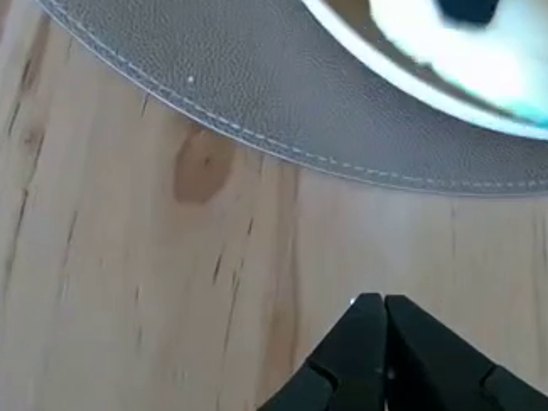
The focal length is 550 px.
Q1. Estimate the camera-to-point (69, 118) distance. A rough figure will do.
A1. 18 centimetres

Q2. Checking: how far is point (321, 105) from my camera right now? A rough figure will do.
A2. 19 centimetres

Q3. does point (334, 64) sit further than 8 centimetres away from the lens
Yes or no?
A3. yes

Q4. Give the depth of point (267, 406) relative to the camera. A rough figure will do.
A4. 6 centimetres

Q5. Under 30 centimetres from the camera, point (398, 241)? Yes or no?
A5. yes

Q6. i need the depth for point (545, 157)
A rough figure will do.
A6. 19 centimetres

